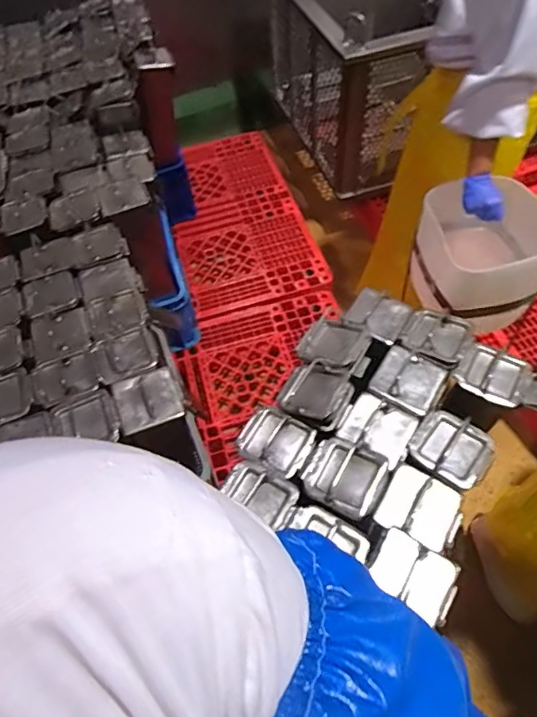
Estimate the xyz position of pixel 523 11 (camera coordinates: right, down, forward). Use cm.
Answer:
(45.8, -62.2, 90.9)

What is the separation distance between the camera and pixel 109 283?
104.3 centimetres

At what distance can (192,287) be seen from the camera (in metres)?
1.80

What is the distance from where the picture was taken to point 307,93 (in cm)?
203.8

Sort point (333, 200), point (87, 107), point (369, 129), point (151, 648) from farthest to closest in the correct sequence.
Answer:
point (333, 200)
point (369, 129)
point (87, 107)
point (151, 648)

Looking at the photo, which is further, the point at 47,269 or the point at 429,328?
the point at 47,269

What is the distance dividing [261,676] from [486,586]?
1.30 meters

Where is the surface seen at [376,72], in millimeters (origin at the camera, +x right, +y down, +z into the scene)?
(335, -886, 1570)

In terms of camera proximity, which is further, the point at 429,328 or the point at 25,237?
the point at 25,237

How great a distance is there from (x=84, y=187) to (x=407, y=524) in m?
1.01

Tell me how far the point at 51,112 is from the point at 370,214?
1.29m

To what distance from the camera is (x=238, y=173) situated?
209.2 centimetres

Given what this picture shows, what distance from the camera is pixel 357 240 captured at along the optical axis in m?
2.19

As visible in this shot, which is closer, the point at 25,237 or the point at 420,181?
the point at 25,237

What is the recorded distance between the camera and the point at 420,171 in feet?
4.89

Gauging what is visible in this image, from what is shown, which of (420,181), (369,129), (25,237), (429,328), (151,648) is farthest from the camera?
(369,129)

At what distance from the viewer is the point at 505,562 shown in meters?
1.22

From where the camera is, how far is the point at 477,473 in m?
0.79

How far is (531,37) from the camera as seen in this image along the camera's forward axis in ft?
3.07

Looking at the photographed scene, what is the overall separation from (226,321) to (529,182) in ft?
4.66

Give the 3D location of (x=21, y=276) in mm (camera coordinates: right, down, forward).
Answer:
(-510, -169, 1043)

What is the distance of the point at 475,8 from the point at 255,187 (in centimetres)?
116.5

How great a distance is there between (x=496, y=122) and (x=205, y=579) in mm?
1130
